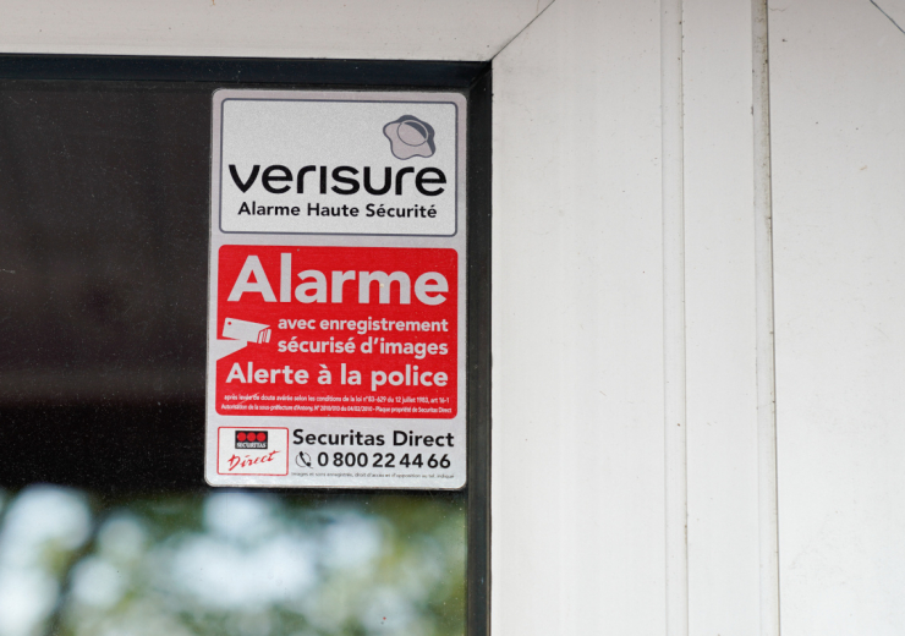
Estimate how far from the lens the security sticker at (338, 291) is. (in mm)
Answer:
From the lens, the security sticker at (338, 291) is about 253 millimetres away.
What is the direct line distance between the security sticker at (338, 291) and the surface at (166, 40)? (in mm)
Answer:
The security sticker at (338, 291) and the surface at (166, 40) are 116 millimetres apart.
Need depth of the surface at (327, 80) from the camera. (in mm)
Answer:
In this image, the depth of the surface at (327, 80) is roughly 258 millimetres.
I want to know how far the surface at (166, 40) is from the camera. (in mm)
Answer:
Looking through the camera, the surface at (166, 40) is about 255 millimetres away.
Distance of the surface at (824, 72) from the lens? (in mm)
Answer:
Measured from the camera, the surface at (824, 72) is 245 millimetres away.
